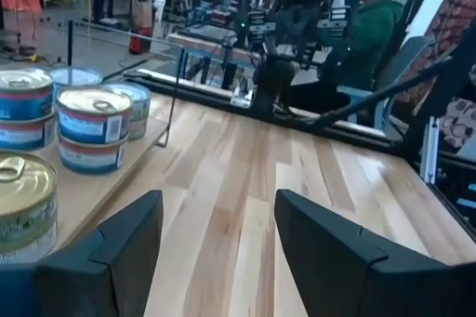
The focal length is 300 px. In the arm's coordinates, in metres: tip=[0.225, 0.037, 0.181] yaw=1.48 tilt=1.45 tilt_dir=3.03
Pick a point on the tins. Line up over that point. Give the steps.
Tins: at (91, 126)
Where the gripper would land: below the picture
Offset right in the picture ≈ -0.114 m
Offset up in the picture ≈ 0.219 m
Picture right, in the arm's axes = (cos(yaw), sin(yaw)) = (cos(1.48), sin(1.48)) = (0.091, 0.996)
Picture up, in the arm's axes = (-sin(yaw), cos(yaw)) = (-0.996, 0.091)
Move = offset right × picture right + offset up × picture up = -0.114 × (0.091, 0.996) + 0.219 × (-0.996, 0.091) = (-0.228, -0.094) m
Target = tip + move = (0.225, 0.037) + (-0.228, -0.094) = (-0.003, -0.057) m
Length of the move = √((-0.228)² + (-0.094)²) = 0.247 m
Lined up before the move (within 0.02 m)? 0.247 ≥ 0.02, so no
